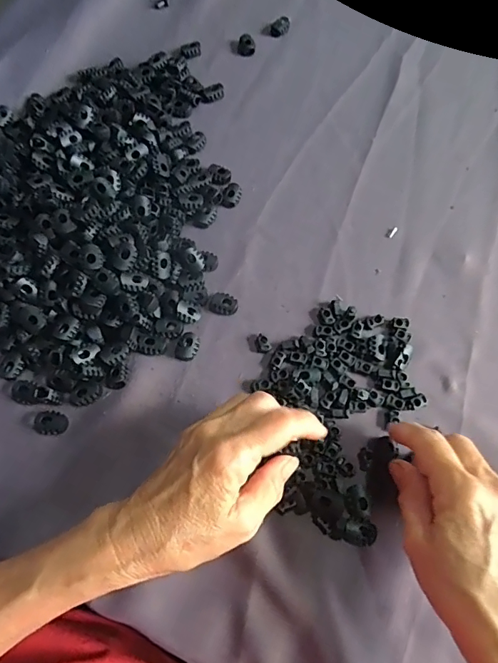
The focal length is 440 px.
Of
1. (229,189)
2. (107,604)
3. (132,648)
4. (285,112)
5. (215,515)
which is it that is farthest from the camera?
(285,112)

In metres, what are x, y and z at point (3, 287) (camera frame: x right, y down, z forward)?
(-0.188, -0.034, 0.339)

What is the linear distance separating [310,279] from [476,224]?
0.163 meters

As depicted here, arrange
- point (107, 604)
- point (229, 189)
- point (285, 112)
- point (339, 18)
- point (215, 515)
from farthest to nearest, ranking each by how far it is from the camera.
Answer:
point (339, 18) → point (285, 112) → point (229, 189) → point (107, 604) → point (215, 515)

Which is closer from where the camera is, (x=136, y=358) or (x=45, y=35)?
(x=136, y=358)

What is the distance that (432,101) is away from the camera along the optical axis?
1.495 feet

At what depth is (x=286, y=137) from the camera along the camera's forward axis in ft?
1.430

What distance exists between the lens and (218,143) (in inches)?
16.91

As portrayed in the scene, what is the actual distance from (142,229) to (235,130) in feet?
0.522

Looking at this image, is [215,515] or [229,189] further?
[229,189]

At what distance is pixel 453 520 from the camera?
236mm

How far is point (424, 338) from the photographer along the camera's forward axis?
1.171 feet

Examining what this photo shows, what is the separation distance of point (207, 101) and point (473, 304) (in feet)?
1.054

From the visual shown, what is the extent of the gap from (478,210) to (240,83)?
0.890 feet

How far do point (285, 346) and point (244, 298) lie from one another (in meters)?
0.055

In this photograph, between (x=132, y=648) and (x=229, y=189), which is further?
(x=229, y=189)

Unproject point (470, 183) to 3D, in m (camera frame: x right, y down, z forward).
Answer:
(0.209, -0.140, 0.417)

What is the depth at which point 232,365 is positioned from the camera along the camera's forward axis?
1.153ft

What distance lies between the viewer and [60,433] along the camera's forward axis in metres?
0.323

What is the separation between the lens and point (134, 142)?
39.8 cm

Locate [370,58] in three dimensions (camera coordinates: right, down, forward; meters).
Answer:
(0.130, -0.292, 0.473)

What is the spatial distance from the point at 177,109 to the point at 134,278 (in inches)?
8.01

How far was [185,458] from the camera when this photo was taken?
0.250m
